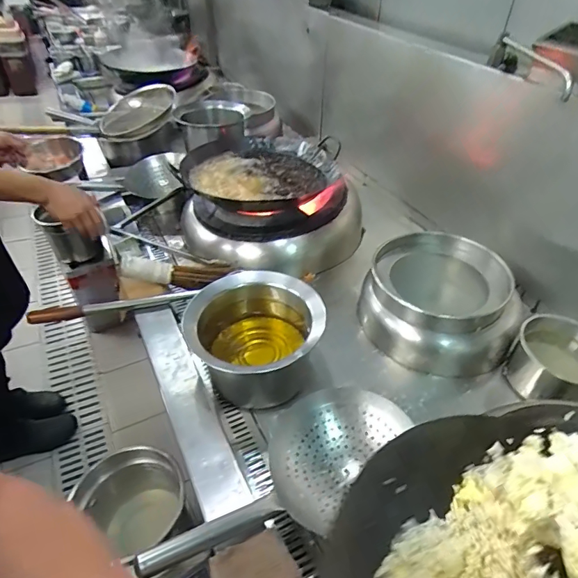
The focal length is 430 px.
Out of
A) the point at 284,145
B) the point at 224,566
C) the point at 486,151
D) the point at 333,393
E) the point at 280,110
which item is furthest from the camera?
the point at 280,110

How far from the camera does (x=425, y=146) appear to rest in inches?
55.60

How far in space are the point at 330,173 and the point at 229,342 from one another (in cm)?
58.6

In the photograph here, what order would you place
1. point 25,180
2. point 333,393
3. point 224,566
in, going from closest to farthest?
point 224,566 < point 333,393 < point 25,180

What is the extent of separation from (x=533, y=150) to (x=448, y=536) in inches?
35.76

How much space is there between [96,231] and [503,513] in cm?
105.6

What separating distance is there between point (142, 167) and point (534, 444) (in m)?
1.391

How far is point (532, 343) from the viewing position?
2.943 feet

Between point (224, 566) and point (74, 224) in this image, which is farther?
point (74, 224)

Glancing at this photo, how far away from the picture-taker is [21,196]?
3.235 ft

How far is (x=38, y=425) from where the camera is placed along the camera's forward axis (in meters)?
1.542

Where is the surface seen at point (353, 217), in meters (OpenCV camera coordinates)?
(0.183, -0.201, 1.193)

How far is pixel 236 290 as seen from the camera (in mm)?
917

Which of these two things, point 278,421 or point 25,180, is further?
point 25,180

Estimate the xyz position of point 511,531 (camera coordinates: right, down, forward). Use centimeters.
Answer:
(26.4, 28.7, 49.2)

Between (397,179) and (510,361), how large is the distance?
30.94 inches

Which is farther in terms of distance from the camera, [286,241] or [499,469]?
[286,241]

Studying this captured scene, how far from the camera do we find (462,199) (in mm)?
1281

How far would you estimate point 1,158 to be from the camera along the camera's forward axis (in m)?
1.206

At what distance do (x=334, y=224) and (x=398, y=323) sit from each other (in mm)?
326

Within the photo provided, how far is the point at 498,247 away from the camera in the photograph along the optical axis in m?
1.197

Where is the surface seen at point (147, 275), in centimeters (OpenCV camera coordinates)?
(-33.6, -3.1, 103.5)

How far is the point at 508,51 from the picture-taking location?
0.909m
